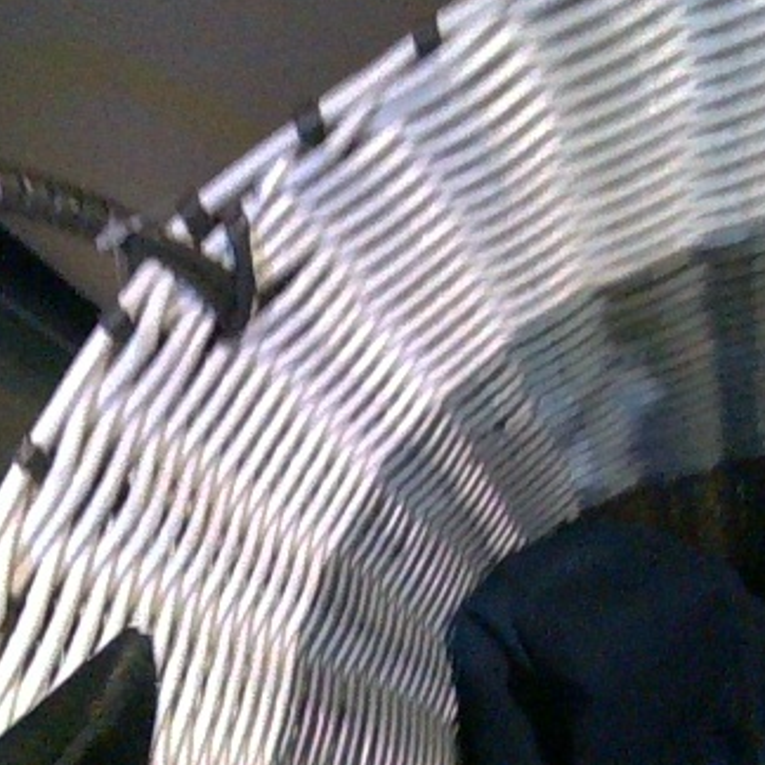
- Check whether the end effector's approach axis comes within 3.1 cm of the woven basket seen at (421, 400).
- Nope.
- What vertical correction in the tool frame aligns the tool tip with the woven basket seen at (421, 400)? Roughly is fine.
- 7 cm down.
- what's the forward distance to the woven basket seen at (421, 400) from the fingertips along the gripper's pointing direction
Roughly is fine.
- 19 cm.
